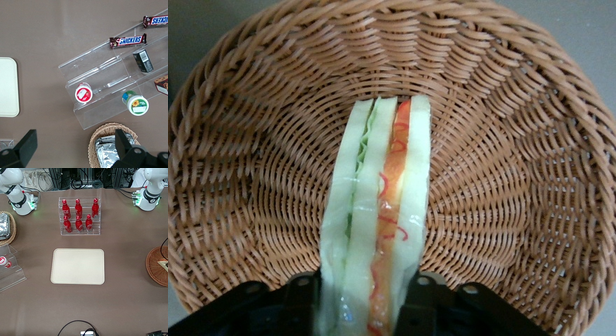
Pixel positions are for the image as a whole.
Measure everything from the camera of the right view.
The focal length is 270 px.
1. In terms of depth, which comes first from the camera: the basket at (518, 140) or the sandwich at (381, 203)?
It looks like the sandwich is nearer.
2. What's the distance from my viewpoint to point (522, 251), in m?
Looks like 0.212 m.
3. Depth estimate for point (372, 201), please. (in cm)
12.8 cm or so.
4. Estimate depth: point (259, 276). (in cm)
That's 21.8 cm.
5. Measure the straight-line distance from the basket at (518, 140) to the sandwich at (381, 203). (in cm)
Roughly 11.7 cm in a straight line.
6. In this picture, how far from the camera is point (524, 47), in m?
About 0.139 m.
